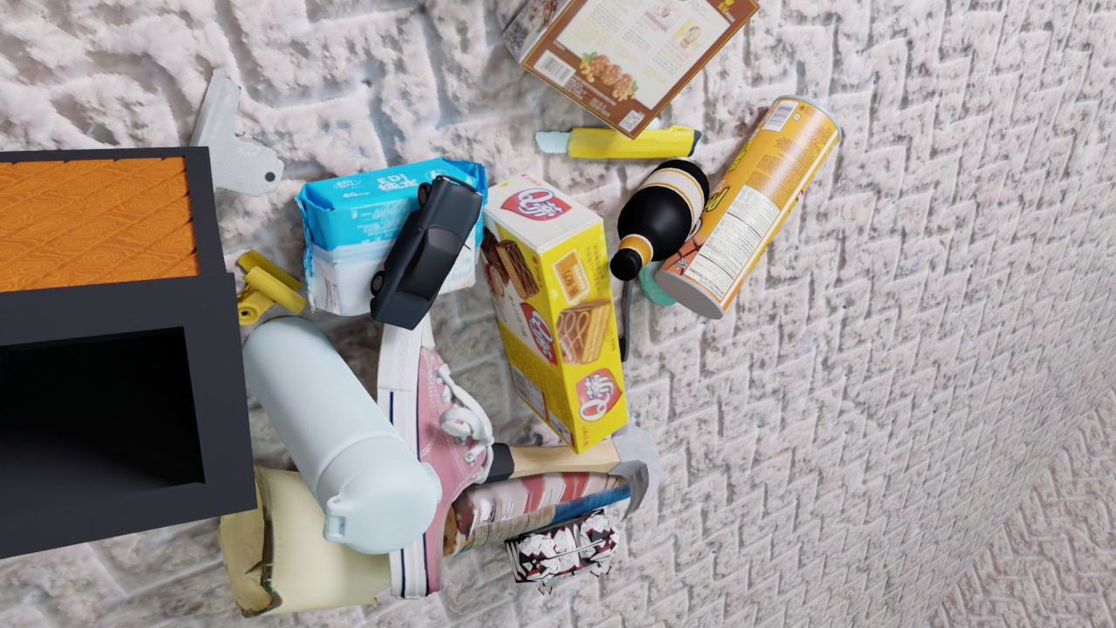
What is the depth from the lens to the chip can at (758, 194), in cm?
76.8
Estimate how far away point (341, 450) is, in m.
0.512
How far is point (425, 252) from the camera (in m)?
0.532
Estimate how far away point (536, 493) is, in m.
0.782
